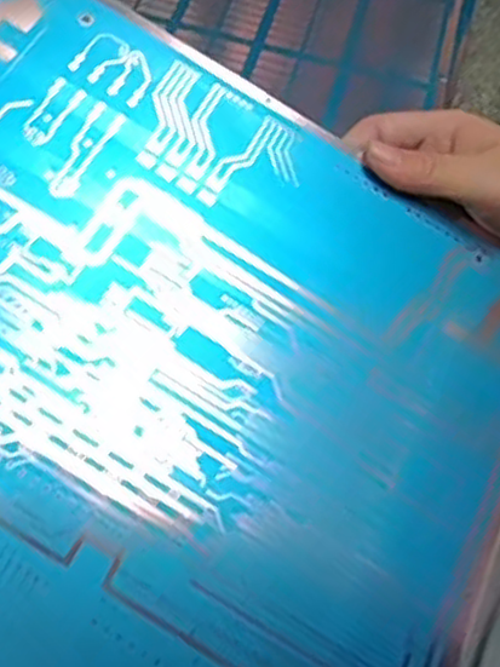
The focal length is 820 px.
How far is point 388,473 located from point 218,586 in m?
0.08

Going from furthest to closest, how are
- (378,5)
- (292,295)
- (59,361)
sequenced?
(378,5)
(292,295)
(59,361)

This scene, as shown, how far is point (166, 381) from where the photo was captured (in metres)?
0.32

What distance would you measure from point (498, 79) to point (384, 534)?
43.6 cm

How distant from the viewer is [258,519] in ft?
1.04

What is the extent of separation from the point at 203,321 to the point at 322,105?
327 mm

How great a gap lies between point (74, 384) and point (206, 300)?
6.0 centimetres

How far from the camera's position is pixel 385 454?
0.34 metres

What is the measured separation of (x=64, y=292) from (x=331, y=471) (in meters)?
0.12

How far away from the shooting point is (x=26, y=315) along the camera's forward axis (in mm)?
310

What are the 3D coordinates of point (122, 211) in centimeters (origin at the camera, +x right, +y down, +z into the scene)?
(-5.1, -5.0, 32.8)

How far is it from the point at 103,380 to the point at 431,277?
14.7 centimetres

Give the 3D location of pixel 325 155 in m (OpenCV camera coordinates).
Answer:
(0.033, -0.079, 0.359)

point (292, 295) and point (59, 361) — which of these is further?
point (292, 295)

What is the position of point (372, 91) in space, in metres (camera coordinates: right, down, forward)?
(0.095, -0.187, 0.616)

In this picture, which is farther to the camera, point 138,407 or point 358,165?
point 358,165

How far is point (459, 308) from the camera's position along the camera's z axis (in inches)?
14.28

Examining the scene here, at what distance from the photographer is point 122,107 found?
33.8cm

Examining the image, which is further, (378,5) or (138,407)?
(378,5)

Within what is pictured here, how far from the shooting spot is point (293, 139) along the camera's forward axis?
0.35 m

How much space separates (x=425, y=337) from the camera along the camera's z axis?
356mm

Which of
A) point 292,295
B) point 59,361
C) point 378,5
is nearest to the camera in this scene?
point 59,361

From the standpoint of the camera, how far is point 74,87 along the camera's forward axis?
334 millimetres
